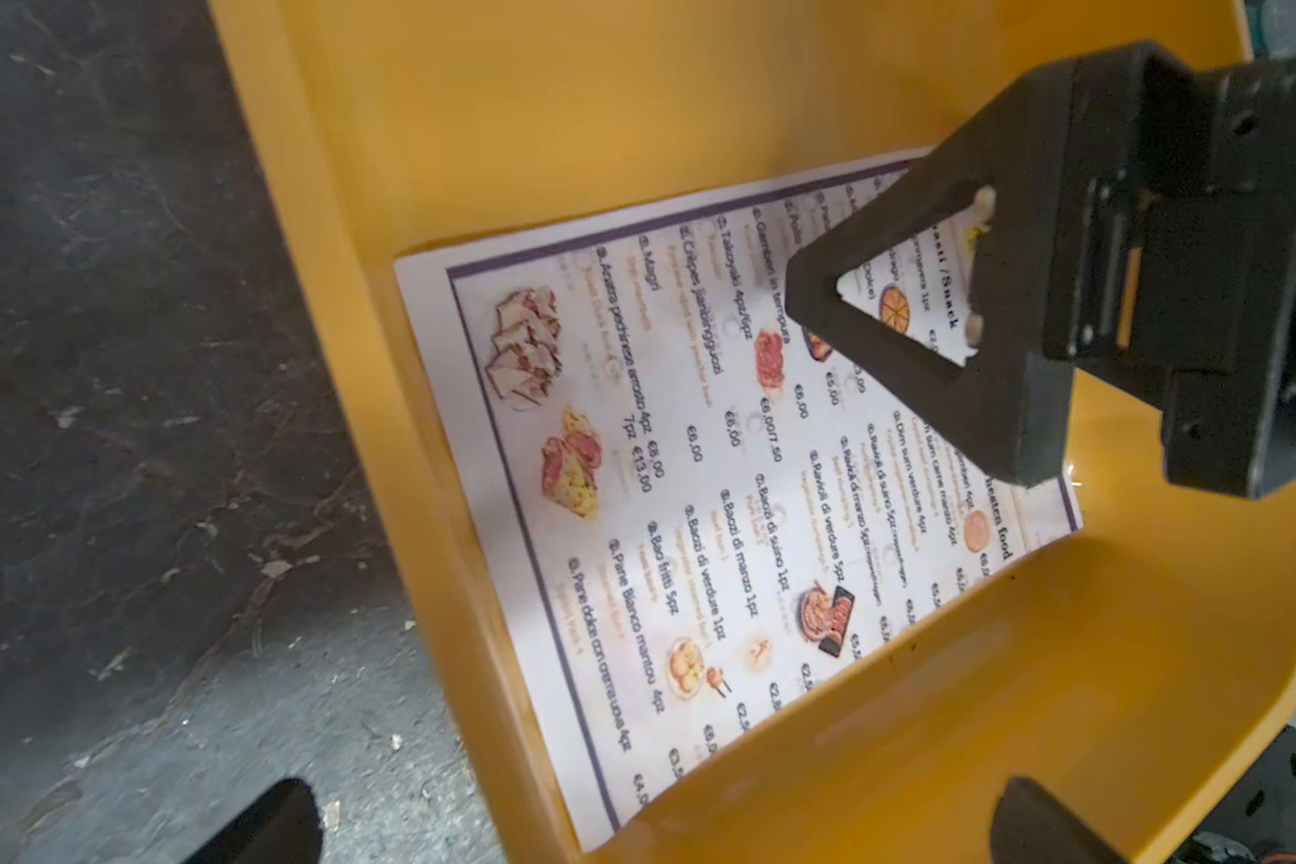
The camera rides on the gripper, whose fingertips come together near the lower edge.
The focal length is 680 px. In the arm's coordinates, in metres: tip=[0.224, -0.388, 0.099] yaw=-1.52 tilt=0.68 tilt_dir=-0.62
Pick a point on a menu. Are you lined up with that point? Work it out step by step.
Menu: pixel (723, 510)
Going straight down, the gripper lands at: (501, 666)
Gap right in the picture ≈ 0.062 m
Gap up in the picture ≈ 0.034 m
Picture right, in the arm's axes = (cos(yaw), sin(yaw)) = (cos(-1.52), sin(-1.52)) = (0.051, -0.999)
Picture up, in the arm's axes = (-sin(yaw), cos(yaw)) = (0.999, 0.051)
Move = gap right × picture right + gap up × picture up = 0.062 × (0.051, -0.999) + 0.034 × (0.999, 0.051) = (0.037, -0.060) m
Target = tip + move = (0.224, -0.388) + (0.037, -0.060) = (0.261, -0.448) m
Length of the move = √(0.037² + (-0.060)²) = 0.070 m
Lined up (within 0.02 m)? 0.070 ≥ 0.02, so no
